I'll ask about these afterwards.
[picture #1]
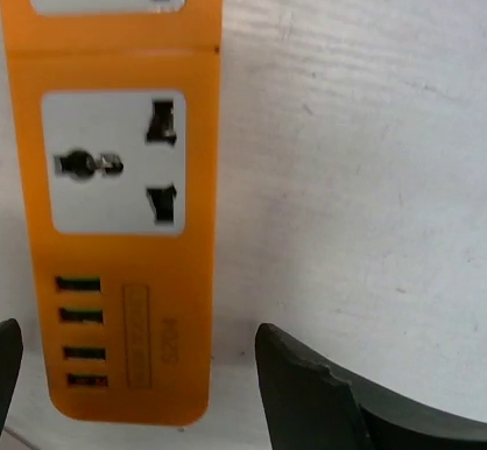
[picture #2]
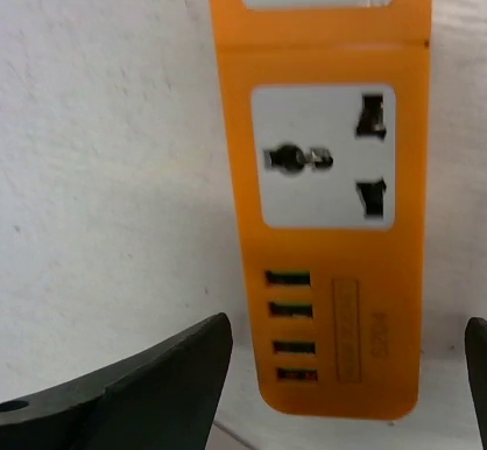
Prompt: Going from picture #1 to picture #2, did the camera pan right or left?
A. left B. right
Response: A. left

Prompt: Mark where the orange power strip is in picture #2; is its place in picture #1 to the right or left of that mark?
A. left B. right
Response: A. left

